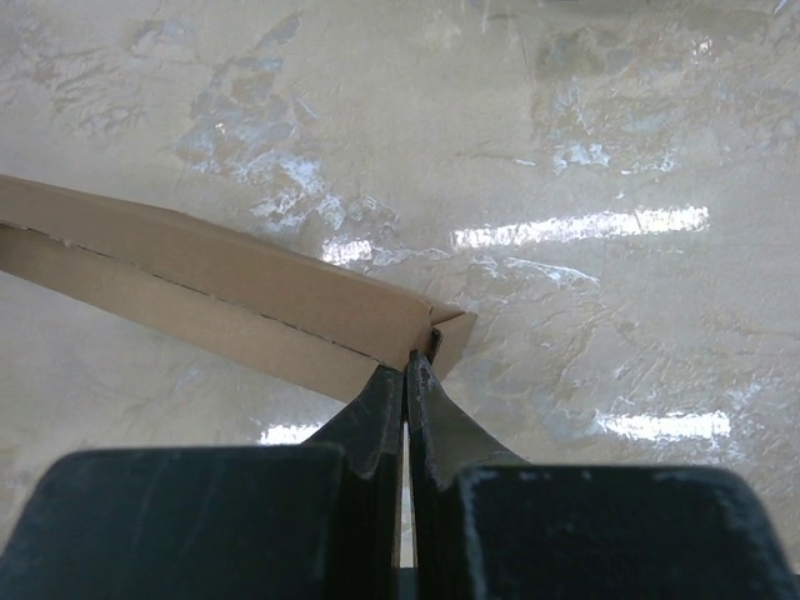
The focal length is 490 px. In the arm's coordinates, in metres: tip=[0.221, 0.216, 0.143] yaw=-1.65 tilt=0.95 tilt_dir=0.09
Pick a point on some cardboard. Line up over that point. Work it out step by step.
Cardboard: pixel (315, 324)
Where the gripper would land: (463, 351)
Offset right in the image ≈ -0.026 m
Offset up in the image ≈ 0.012 m
Image right, in the arm's axes = (cos(yaw), sin(yaw)) = (cos(-1.65), sin(-1.65)) = (-0.079, -0.997)
Image up, in the arm's axes = (-sin(yaw), cos(yaw)) = (0.997, -0.079)
Move = offset right * image right + offset up * image up = -0.026 * (-0.079, -0.997) + 0.012 * (0.997, -0.079) = (0.014, 0.025) m
Goal = tip + move = (0.221, 0.216) + (0.014, 0.025) = (0.235, 0.241) m
Distance to move = sqrt(0.014^2 + 0.025^2) = 0.029 m
Lined up before moving (within 0.02 m)? 0.029 >= 0.02, so no
